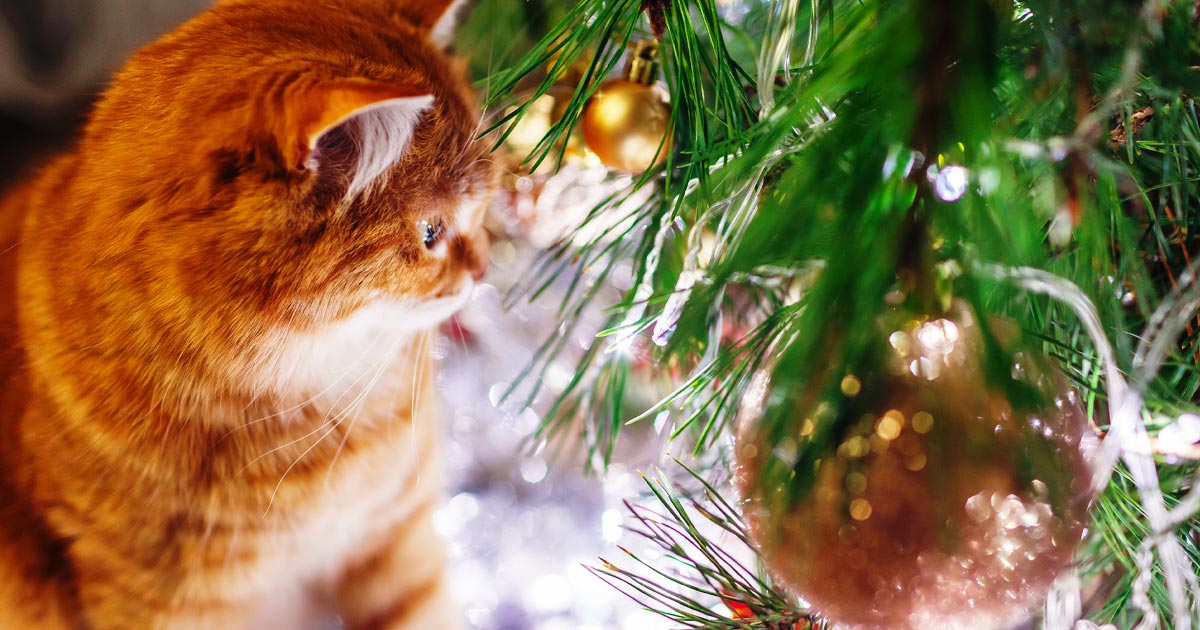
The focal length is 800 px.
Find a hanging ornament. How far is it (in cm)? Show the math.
Position in the image: (630, 115)
Edge pixels: (620, 170), (646, 40)
Apparent span = sqrt((646 - 620)^2 + (170 - 40)^2) = 133 px
Real span ≈ 5.0 cm
Depth = focal length * real span / apparent span = 800 * 5.0 / 133 = 30.1 cm
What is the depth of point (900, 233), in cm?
17.8
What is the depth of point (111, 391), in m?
0.259
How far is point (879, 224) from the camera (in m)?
0.179
